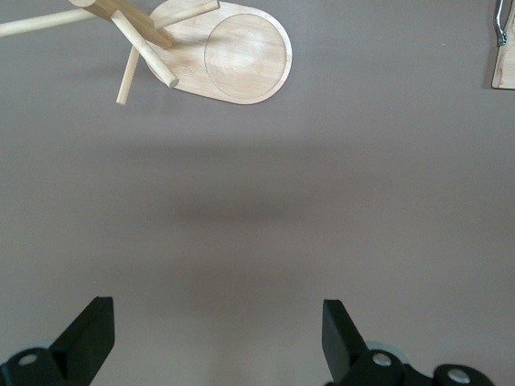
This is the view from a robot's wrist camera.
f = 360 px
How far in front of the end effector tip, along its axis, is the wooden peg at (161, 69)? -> 4.4 in
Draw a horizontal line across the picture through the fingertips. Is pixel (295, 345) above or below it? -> below
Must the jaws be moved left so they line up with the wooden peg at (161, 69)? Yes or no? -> yes
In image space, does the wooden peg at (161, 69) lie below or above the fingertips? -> above
